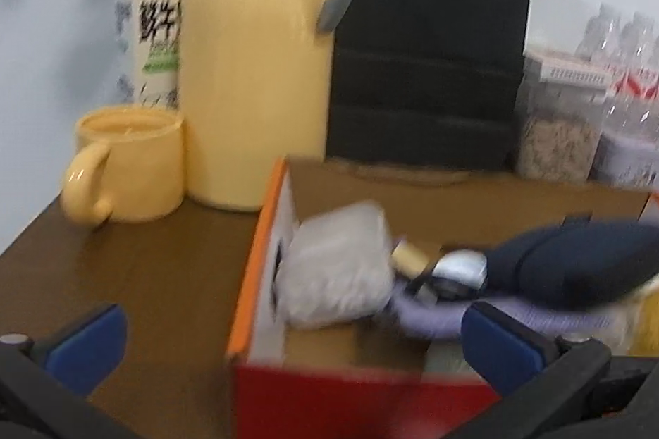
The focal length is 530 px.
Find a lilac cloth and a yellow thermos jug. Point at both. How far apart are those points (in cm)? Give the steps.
Lilac cloth: at (433, 313), depth ≈ 22.3 cm
Yellow thermos jug: at (257, 46), depth ≈ 41.6 cm
Gap in the image plane ≈ 19.0 cm
Depth gap = 41.6 - 22.3 = 19.3 cm
Straight-line distance = √(gap in the image plane² + depth gap²) = √(19.0² + 19.3²) = 27.1 cm
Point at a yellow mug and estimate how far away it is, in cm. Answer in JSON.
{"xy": [130, 165], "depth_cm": 41.1}
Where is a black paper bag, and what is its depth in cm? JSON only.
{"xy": [433, 17], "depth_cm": 54.2}
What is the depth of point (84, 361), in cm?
10.9
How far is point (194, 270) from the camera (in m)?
0.370
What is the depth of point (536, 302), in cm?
23.0
